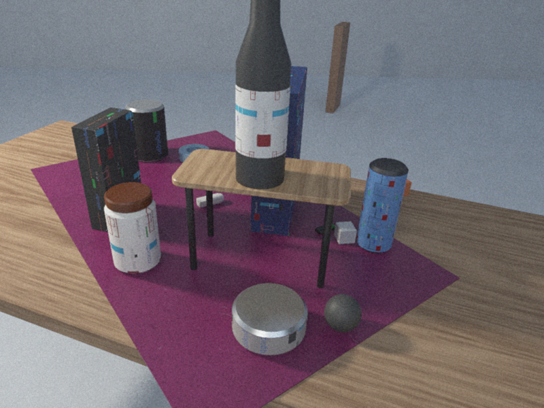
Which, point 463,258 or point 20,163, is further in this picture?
point 20,163

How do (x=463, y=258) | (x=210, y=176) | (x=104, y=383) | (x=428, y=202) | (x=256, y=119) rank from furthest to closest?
(x=104, y=383)
(x=428, y=202)
(x=463, y=258)
(x=210, y=176)
(x=256, y=119)

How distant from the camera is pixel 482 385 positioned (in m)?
0.449

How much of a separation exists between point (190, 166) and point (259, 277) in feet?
0.565

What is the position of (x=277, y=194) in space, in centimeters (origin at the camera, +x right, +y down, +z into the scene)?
(0.6, -1.1, 50.0)

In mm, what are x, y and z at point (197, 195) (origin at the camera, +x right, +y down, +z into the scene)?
(-132, -15, 764)

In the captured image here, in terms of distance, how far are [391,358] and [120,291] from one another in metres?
0.336

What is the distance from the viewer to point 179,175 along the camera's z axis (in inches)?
20.69

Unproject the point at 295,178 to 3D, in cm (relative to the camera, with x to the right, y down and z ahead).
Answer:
(2.9, -3.2, 53.3)

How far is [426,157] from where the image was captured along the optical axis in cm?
250.8

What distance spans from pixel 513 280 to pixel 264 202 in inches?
14.47

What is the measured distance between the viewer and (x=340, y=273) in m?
0.594

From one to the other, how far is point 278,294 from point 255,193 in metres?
0.121

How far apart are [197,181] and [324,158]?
6.484 feet

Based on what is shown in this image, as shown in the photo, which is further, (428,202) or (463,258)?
(428,202)

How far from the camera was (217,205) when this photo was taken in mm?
736

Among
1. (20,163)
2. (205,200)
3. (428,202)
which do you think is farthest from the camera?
(20,163)

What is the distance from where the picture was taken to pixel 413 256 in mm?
634

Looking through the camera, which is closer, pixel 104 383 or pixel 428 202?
pixel 428 202

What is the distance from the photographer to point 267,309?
480 millimetres

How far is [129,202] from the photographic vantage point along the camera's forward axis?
0.519 m

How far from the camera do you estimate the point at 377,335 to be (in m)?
0.502

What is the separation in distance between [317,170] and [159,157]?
16.94 inches
